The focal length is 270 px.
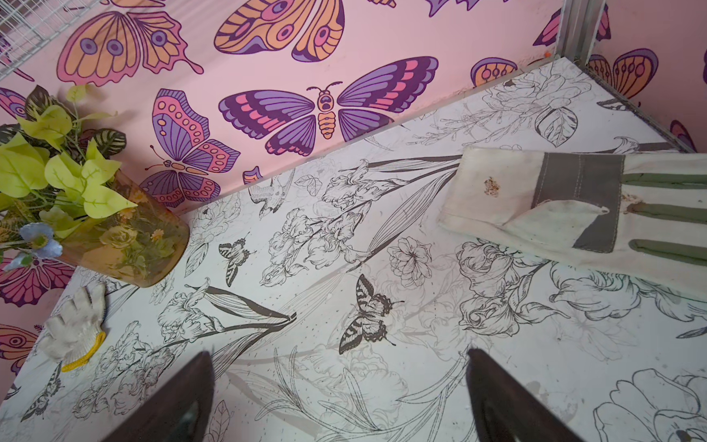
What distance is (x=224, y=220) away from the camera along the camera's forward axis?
53.2 centimetres

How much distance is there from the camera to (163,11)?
35.9 centimetres

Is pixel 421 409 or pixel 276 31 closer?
pixel 421 409

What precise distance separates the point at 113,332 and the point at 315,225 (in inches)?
16.69

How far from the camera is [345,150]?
0.500 metres

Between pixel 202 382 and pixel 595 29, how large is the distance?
0.596 meters

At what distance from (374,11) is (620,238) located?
389 mm

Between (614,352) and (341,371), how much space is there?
9.68 inches

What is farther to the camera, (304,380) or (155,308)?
(155,308)

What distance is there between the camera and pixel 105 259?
444 mm

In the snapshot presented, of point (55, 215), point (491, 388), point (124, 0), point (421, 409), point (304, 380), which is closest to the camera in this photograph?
point (491, 388)

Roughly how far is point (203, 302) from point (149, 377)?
0.119 metres

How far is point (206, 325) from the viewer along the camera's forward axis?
414 millimetres

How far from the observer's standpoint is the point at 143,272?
1.600 feet

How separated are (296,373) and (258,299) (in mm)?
121

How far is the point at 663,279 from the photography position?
24.5cm

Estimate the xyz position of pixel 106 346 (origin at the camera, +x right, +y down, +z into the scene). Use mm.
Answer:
(-442, 209, 473)

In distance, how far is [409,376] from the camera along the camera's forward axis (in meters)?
0.286

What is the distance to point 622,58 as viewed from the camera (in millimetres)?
384

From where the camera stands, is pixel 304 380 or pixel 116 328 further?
pixel 116 328

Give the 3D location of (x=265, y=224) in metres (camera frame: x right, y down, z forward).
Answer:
(-0.157, 0.005, 0.479)

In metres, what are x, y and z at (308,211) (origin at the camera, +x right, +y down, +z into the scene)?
(-0.077, -0.016, 0.458)

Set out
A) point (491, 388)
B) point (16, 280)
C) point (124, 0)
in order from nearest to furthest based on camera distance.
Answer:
point (491, 388)
point (124, 0)
point (16, 280)
